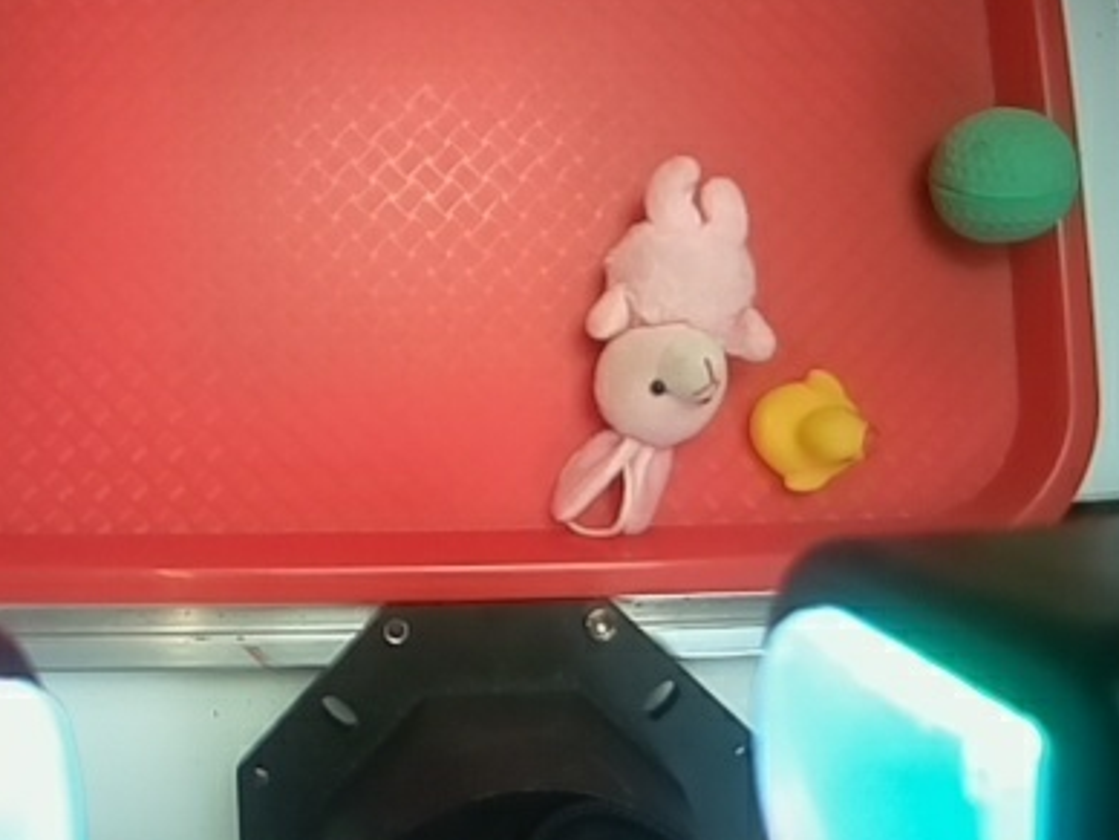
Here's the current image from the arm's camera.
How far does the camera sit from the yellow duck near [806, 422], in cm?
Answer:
Depth: 29.4cm.
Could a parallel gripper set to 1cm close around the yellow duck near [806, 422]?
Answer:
No.
